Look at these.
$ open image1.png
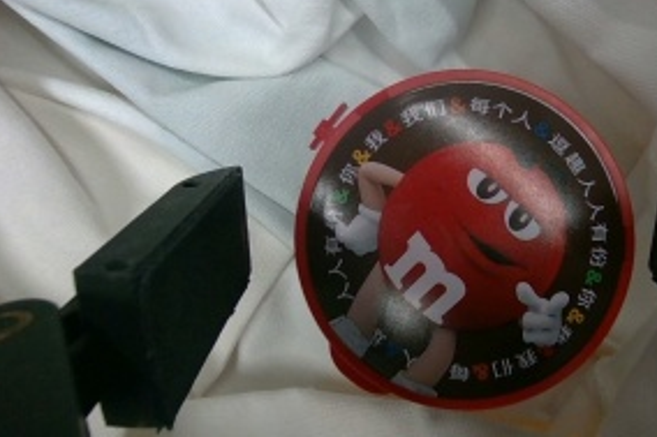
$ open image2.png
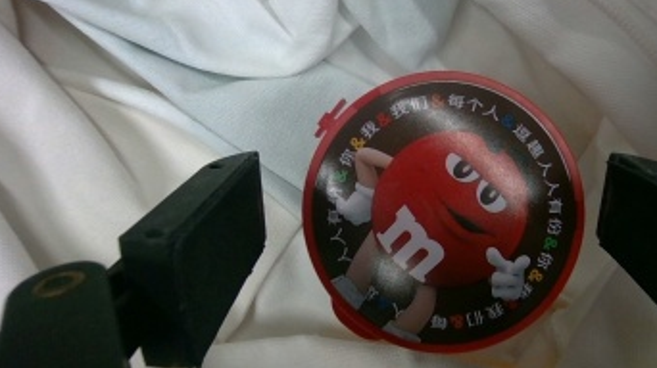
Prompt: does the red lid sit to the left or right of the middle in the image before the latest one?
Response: right

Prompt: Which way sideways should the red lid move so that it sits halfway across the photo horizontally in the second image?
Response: left

